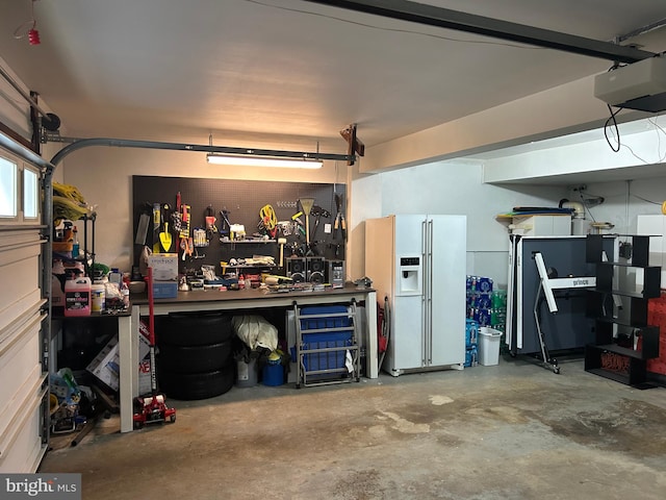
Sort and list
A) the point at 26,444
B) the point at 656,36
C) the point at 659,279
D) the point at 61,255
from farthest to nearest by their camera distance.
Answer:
1. the point at 659,279
2. the point at 61,255
3. the point at 26,444
4. the point at 656,36

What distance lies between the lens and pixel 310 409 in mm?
4234

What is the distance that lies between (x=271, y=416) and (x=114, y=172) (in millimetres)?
3086

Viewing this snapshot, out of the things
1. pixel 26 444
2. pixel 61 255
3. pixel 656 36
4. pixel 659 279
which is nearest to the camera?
pixel 656 36

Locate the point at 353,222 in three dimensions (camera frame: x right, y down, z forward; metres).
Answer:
(0.26, -0.36, 5.86)

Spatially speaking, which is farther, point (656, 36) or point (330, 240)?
point (330, 240)

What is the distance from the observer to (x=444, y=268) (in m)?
5.39

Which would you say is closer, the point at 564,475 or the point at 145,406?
the point at 564,475

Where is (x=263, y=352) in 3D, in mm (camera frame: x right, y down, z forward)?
(-753, 1115, 4953)

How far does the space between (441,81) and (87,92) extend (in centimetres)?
261

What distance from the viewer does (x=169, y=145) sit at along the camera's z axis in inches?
164

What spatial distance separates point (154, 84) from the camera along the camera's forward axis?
126 inches

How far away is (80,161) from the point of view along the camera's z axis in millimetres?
4855

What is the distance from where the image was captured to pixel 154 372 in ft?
13.8

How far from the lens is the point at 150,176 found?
506 centimetres

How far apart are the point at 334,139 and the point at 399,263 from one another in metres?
1.60

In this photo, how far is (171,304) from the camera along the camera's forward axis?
429 centimetres

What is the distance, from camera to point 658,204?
595 centimetres

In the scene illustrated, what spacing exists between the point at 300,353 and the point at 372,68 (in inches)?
118

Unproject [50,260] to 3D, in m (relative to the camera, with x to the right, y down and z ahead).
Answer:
(-2.04, 0.08, 3.29)

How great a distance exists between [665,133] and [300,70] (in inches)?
153

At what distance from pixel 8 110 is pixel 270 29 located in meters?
1.91

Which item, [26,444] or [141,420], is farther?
[141,420]
